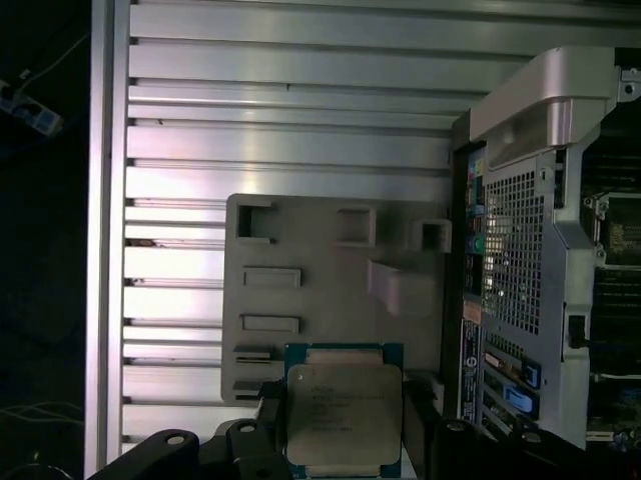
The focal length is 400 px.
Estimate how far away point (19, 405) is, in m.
1.196
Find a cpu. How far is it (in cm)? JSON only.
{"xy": [343, 412], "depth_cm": 14.1}
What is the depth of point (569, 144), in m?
0.237
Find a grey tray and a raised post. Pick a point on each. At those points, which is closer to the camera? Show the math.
Grey tray: pixel (321, 270), depth ≈ 38.8 cm
Raised post: pixel (407, 284), depth ≈ 25.2 cm
Comparison: 25.2 < 38.8
Closer to the camera: raised post
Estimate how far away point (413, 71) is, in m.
0.392
